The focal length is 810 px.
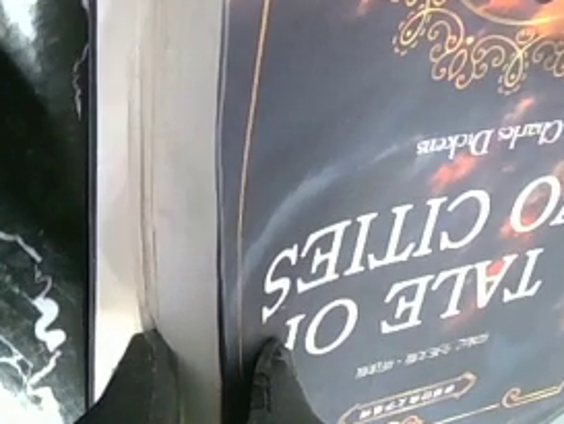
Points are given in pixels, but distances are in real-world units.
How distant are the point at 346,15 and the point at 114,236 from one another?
58mm

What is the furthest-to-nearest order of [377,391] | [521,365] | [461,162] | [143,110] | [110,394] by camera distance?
[521,365] > [377,391] > [461,162] > [143,110] > [110,394]

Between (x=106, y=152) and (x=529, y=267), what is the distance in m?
0.10

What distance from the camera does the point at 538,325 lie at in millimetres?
198

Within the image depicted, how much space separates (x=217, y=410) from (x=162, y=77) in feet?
0.19

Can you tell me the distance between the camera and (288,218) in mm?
135

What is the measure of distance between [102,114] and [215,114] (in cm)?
2.6

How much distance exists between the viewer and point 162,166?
0.13 metres

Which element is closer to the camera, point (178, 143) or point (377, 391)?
point (178, 143)

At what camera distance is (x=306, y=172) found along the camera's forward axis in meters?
0.13

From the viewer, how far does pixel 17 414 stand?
0.16m

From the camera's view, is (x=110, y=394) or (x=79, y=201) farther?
(x=79, y=201)

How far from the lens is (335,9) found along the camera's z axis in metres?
0.12

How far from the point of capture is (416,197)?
0.15 meters

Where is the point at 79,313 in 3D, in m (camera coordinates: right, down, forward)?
(-0.039, 0.020, 0.153)

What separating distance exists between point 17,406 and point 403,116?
94 mm

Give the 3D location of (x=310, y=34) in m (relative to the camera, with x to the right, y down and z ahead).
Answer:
(0.004, -0.025, 0.117)

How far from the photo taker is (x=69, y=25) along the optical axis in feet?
0.41

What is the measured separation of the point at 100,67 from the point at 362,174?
0.05 m

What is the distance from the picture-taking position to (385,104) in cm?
13.3

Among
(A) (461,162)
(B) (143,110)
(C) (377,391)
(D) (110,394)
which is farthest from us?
(C) (377,391)

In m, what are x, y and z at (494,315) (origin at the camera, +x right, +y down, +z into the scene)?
(0.048, 0.024, 0.186)

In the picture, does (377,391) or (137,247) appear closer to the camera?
(137,247)
